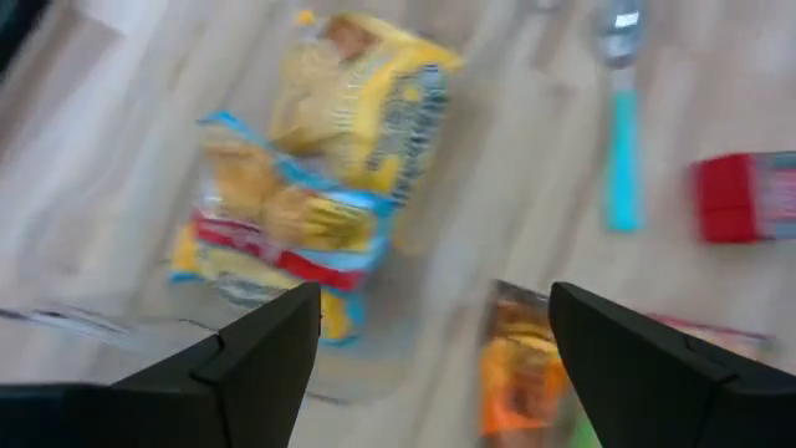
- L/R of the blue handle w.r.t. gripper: right
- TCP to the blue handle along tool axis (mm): 199
